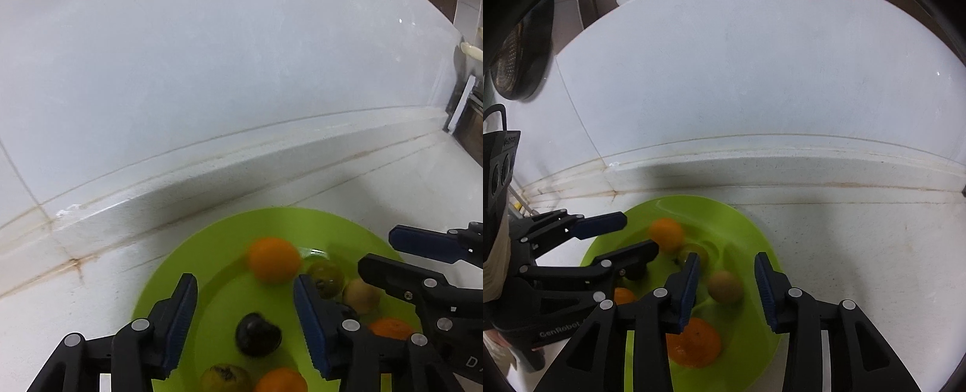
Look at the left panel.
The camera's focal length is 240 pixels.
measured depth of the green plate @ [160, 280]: 14.9 cm.
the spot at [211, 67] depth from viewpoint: 14.7 cm.
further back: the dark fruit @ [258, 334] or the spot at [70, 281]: The spot at [70, 281].
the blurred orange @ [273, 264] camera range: 15.8 cm.
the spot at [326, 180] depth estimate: 25.3 cm.
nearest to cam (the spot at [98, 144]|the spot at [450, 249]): The spot at [450, 249].
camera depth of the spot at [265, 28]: 14.1 cm.
